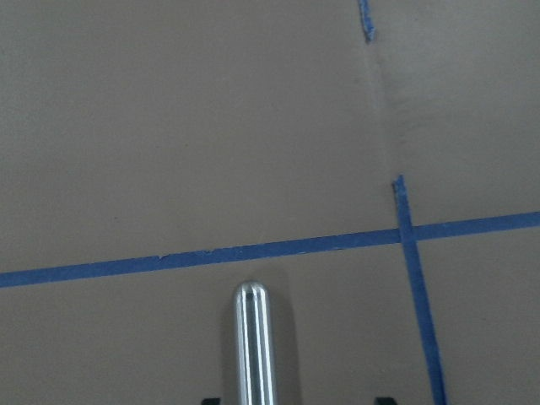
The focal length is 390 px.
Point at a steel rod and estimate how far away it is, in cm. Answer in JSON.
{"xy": [252, 345], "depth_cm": 24.8}
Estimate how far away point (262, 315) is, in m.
0.252
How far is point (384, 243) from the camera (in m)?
0.263
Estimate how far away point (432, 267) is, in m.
0.260
